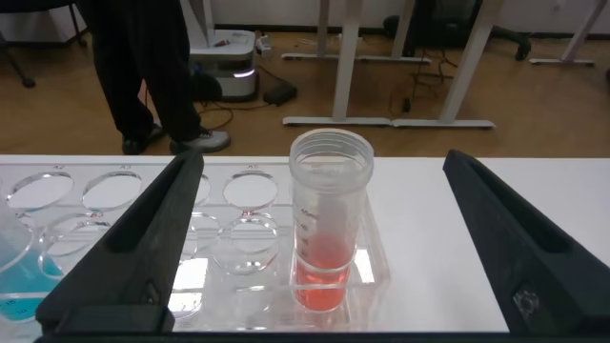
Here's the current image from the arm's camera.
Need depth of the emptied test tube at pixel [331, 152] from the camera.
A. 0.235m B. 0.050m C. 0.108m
C
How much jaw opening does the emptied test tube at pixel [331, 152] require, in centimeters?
2.5cm.
